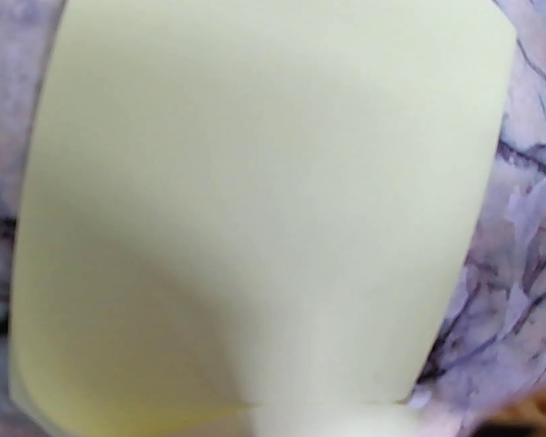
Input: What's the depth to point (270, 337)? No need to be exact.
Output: 8 cm.
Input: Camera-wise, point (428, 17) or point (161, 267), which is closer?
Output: Point (161, 267).
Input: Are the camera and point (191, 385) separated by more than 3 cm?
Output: Yes.
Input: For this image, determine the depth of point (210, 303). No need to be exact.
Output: 7 cm.
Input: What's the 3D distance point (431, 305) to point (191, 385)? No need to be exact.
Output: 6 cm.
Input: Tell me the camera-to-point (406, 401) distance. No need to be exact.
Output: 11 cm.
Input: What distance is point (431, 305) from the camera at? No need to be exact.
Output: 11 cm.
